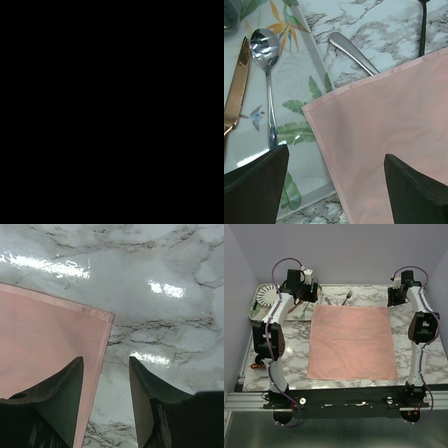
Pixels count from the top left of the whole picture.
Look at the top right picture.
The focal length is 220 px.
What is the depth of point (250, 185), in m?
0.10
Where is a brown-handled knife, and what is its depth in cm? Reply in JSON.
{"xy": [232, 106], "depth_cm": 27.8}
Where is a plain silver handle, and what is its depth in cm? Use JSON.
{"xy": [351, 52], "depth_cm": 30.3}
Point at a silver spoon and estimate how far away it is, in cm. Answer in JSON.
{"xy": [266, 56], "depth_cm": 26.8}
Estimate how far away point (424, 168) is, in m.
0.32
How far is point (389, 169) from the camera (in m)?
0.14
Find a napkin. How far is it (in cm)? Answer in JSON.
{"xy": [430, 106], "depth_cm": 31.7}
